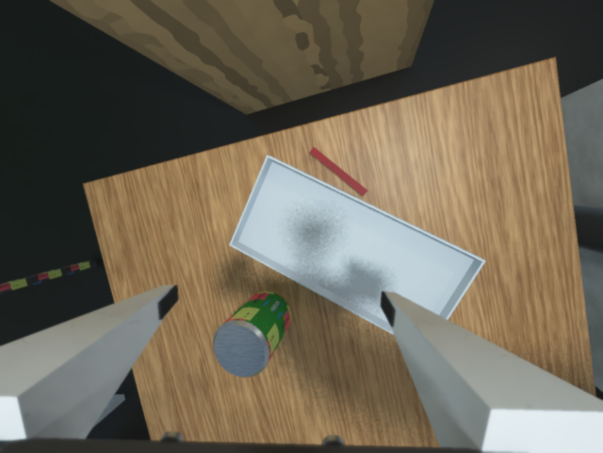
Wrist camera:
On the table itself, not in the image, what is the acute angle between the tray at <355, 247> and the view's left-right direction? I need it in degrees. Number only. 25
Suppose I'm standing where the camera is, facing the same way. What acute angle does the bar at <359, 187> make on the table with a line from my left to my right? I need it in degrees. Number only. 39
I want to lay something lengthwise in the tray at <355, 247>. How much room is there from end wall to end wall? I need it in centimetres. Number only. 30.2
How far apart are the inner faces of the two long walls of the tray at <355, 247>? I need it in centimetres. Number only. 13.6
